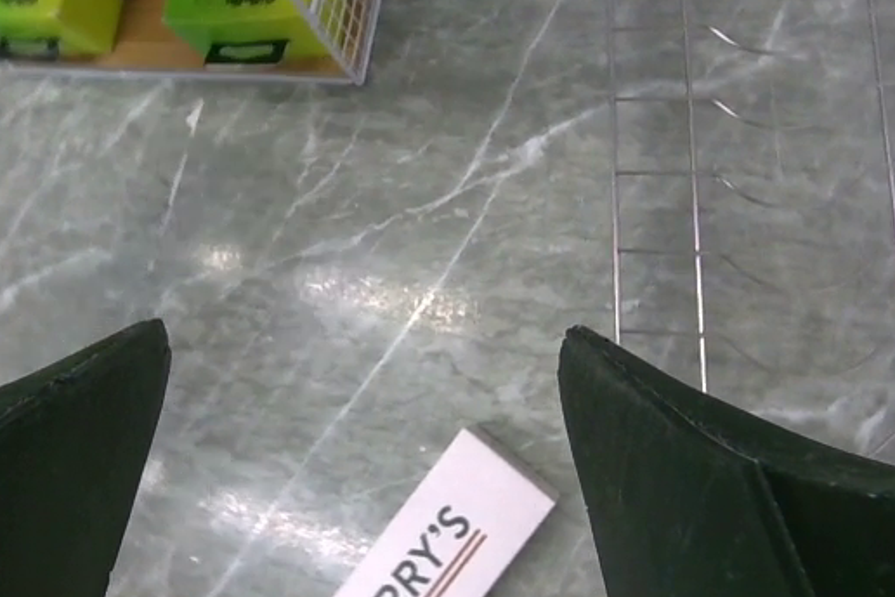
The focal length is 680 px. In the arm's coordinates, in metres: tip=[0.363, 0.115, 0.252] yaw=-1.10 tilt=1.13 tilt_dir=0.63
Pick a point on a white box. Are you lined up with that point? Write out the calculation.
White box: pixel (470, 514)
Spot straight below the gripper: (513, 387)
Offset right in the image ≈ -0.018 m
Offset up in the image ≈ -0.062 m
Image right, in the arm's axes = (cos(yaw), sin(yaw)) = (cos(-1.10), sin(-1.10)) = (0.454, -0.891)
Image up, in the arm's axes = (-sin(yaw), cos(yaw)) = (0.891, 0.454)
Move = offset right × image right + offset up × image up = -0.018 × (0.454, -0.891) + (-0.062) × (0.891, 0.454) = (-0.063, -0.012) m
Goal = tip + move = (0.363, 0.115) + (-0.063, -0.012) = (0.300, 0.103) m
Distance to move = √((-0.063)² + (-0.012)²) = 0.064 m
Lined up (within 0.02 m)? 0.064 ≥ 0.02, so no
